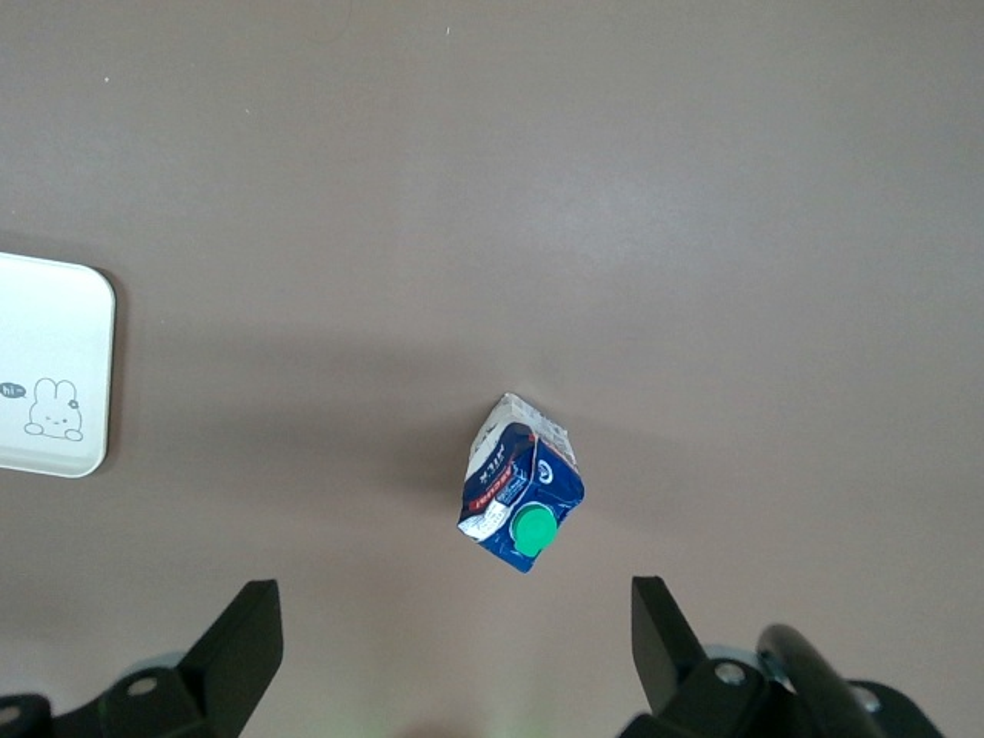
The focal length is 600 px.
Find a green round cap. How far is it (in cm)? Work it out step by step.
Location: (534, 526)
Edge pixels: (515, 542), (551, 513)
Size in pixels = √((551 − 515)² + (542 − 513)²) = 46 px
True size ≈ 3.3 cm
Distance = focal length × true size / size in pixels = 600 × 3.3 / 46 = 43.0 cm
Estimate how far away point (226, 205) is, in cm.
58.0
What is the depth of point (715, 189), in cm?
57.5
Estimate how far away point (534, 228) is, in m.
0.58
